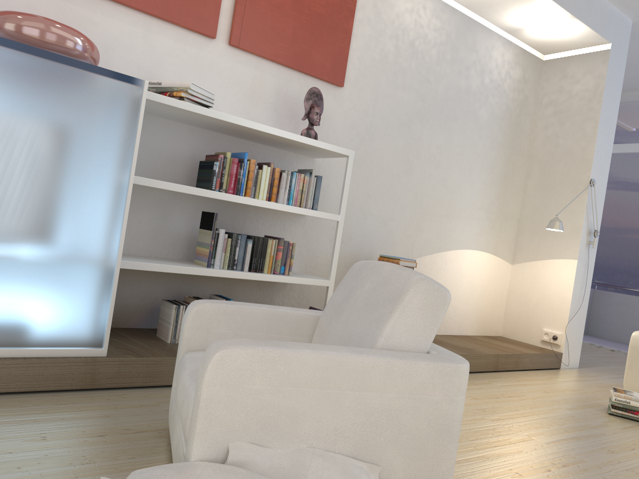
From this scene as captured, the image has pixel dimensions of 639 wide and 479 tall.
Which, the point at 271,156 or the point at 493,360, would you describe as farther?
the point at 493,360

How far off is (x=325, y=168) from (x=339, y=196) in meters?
0.26

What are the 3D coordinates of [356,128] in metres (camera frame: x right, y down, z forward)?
(0.30, -0.90, 4.49)

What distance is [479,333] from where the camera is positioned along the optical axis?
5.76 meters

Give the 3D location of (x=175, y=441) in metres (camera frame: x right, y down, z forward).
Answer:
(-0.51, 0.72, 1.97)

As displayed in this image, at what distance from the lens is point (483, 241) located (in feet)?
18.5

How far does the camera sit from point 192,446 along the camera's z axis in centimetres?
157

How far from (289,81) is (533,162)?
3149 millimetres

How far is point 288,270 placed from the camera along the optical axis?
3.75 metres

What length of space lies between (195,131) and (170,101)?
0.59 meters

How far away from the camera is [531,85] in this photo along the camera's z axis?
588 centimetres

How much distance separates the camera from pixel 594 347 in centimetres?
760

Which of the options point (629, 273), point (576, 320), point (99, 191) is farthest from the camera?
point (629, 273)

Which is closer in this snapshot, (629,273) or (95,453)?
(95,453)

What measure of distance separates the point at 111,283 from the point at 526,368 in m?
3.84

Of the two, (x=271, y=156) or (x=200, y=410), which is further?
(x=271, y=156)

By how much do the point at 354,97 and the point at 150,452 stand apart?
3.18 meters

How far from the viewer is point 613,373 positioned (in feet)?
18.5

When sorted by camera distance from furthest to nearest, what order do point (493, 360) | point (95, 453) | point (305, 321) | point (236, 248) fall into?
point (493, 360) → point (236, 248) → point (305, 321) → point (95, 453)

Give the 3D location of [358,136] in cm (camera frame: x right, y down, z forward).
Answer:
(32, -84, 451)

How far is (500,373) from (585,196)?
203cm

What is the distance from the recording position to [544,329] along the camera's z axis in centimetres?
561

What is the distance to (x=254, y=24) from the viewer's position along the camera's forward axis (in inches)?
150
